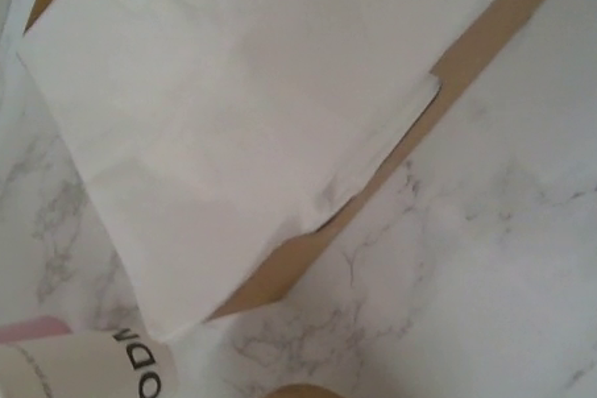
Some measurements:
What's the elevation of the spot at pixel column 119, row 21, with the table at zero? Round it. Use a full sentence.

Relative to the table, the height of the spot at pixel column 119, row 21 is 0.05 metres.

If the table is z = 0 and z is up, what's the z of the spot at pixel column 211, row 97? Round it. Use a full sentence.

The spot at pixel column 211, row 97 is 0.04 metres above the table.

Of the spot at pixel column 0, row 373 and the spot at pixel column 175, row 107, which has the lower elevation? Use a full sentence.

The one that's lower is the spot at pixel column 175, row 107.

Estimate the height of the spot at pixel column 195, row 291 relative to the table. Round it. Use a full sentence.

Measured up from the table, the spot at pixel column 195, row 291 is at 0.06 metres.

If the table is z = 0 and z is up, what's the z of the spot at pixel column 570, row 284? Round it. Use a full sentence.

Relative to the table, the height of the spot at pixel column 570, row 284 is 0.00 metres.

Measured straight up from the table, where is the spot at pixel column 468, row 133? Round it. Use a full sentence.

The spot at pixel column 468, row 133 is 0.00 metres above the table.

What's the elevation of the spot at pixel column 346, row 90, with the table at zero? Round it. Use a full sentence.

Measured up from the table, the spot at pixel column 346, row 90 is at 0.04 metres.

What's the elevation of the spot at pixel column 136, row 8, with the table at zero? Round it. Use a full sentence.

The spot at pixel column 136, row 8 is 0.05 metres above the table.

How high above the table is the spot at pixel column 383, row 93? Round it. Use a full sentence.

Measured up from the table, the spot at pixel column 383, row 93 is at 0.04 metres.

